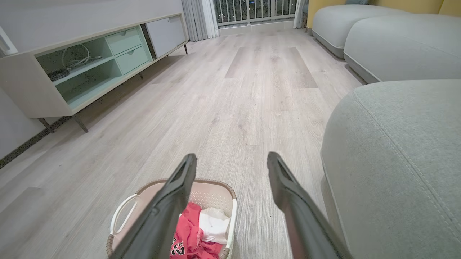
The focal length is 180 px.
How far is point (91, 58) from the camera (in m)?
1.364
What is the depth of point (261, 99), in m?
1.237
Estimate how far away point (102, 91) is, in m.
1.279
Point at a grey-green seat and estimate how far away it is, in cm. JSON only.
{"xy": [391, 148], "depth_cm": 28.2}
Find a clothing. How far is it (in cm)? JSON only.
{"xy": [213, 220], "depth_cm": 53.5}
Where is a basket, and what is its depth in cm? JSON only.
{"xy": [211, 193], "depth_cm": 53.7}
